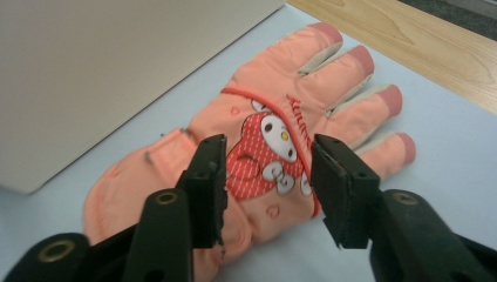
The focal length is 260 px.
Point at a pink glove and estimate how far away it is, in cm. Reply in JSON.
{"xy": [276, 146], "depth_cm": 13.3}
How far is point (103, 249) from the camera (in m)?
0.061
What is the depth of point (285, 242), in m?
0.154
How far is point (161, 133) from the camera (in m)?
0.201
